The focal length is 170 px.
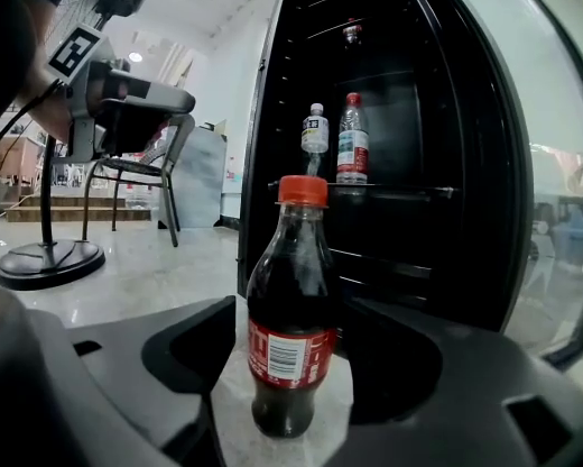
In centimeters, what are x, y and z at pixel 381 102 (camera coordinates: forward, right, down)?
(39.1, 27.5, -38.8)

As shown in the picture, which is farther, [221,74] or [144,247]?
[221,74]

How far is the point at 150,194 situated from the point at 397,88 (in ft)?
6.742

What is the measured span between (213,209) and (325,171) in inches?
46.77

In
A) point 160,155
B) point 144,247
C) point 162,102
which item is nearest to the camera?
point 162,102

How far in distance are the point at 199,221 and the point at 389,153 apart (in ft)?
4.284

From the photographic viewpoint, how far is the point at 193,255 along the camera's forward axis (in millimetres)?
622

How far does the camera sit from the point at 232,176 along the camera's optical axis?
4.249 feet

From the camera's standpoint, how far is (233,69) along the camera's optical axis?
1259 mm

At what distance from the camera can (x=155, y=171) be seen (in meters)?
0.630

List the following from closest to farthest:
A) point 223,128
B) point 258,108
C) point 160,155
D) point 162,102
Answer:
point 162,102
point 258,108
point 160,155
point 223,128

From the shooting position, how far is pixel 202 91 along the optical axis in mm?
1668

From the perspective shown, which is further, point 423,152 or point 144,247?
point 144,247

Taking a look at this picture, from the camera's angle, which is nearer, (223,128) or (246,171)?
(246,171)

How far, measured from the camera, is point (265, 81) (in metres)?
0.269

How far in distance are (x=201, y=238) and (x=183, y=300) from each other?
0.667 meters

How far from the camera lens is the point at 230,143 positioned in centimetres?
128.2

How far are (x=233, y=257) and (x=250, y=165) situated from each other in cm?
45.4

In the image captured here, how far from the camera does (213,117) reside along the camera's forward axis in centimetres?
145.0

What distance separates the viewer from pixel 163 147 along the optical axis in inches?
33.29

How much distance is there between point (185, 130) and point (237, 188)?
1.949 ft

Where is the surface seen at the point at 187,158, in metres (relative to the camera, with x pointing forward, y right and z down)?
(1.052, -0.762, -0.541)

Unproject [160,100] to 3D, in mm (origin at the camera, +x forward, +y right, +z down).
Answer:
(116, -133, -134)
